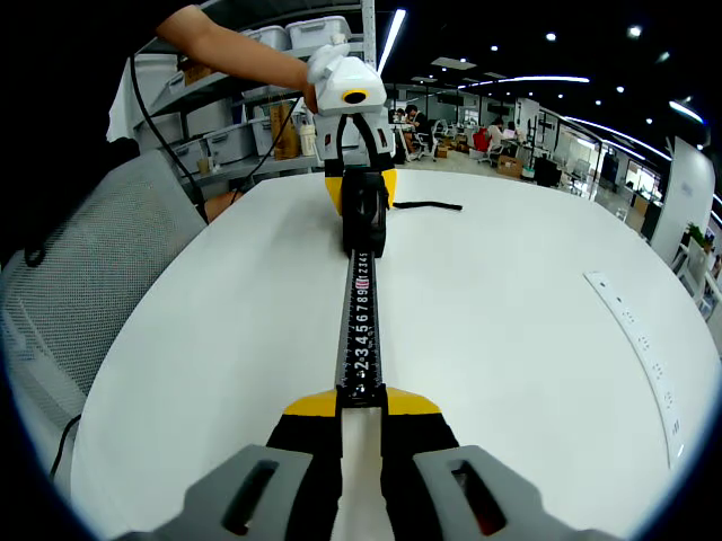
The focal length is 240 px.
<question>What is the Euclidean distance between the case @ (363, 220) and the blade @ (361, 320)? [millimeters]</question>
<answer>103 millimeters</answer>
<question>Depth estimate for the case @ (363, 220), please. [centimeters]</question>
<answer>22.2 centimeters</answer>
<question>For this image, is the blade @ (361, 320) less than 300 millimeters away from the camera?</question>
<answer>yep</answer>
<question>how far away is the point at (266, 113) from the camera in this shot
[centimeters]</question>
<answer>101.9 centimeters</answer>
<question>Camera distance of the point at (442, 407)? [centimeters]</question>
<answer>12.4 centimeters</answer>
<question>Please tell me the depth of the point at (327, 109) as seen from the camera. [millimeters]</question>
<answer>210 millimeters</answer>
